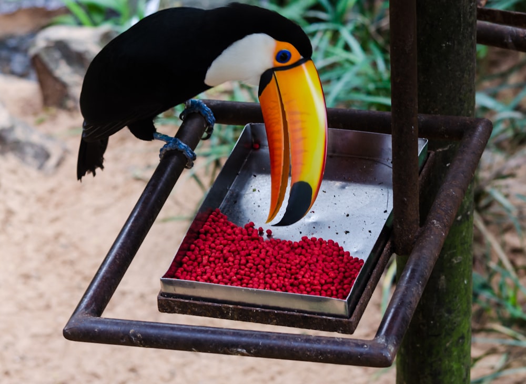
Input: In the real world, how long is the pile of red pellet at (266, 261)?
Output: The actual length of the pile of red pellet at (266, 261) is close to 6.8 in.
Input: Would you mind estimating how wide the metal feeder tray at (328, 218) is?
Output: Width-wise, the metal feeder tray at (328, 218) comes in at 9.8 in.
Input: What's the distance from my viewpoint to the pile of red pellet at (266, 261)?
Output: The pile of red pellet at (266, 261) sits 42.1 in from the camera.
